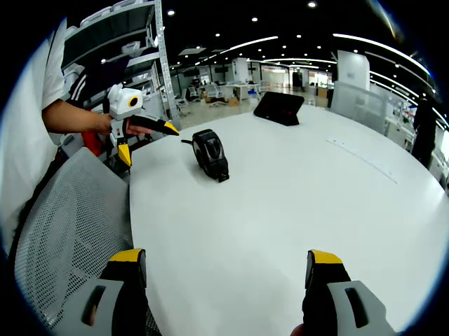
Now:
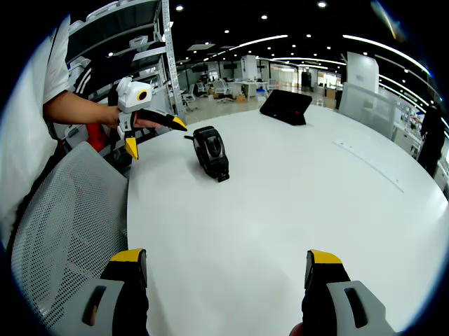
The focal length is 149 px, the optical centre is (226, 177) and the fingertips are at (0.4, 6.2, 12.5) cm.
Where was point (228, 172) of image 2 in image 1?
[228, 173]
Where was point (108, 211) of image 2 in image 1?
[110, 216]
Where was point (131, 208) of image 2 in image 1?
[134, 213]
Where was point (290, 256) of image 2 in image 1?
[289, 257]
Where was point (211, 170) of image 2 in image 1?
[211, 171]
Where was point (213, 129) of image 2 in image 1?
[212, 132]
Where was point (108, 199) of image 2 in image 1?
[109, 204]
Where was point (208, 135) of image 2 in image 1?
[208, 138]
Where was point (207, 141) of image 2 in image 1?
[207, 143]
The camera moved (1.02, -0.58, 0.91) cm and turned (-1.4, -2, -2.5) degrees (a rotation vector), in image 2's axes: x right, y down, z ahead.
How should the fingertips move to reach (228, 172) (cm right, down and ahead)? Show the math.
Match in image 1: (228, 173)
Lens distortion: small
Corrected for the turn = (228, 173) rotated by (1.4, 2, 2.5) degrees = (233, 170)
Shift in x = 233 − 228 = 5 px, too small to triangulate
Depth ≈ 28.1 cm
Right of the camera = (x − centre x) × depth ÷ focal length = (228 − 226) × 28.1 ÷ 149 = 0.4 cm
Down from the camera = (y − centre y) × depth ÷ focal length = (172 − 177) × 28.1 ÷ 149 = -0.9 cm
From the fingertips = (right, down, depth) − fingertips = (0.4, -0.9, 28.1) − (0.4, 6.2, 12.5) = (0.0, -7.1, 15.6) cm
Would closing now pinch that exact spot? no
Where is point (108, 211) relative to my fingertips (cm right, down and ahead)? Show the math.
Match in image 1: (110, 216)
Lens distortion: too large to triangulate
Depth ≈ 21.2 cm
Right of the camera ≈ -22.6 cm
Down from the camera ≈ 6.5 cm
From the fingertips = (right, down, depth) − fingertips = (-22.6, 6.5, 21.2) − (0.4, 6.2, 12.5) = (-23.0, 0.3, 8.7) cm
Would closing now pinch that exact spot? no
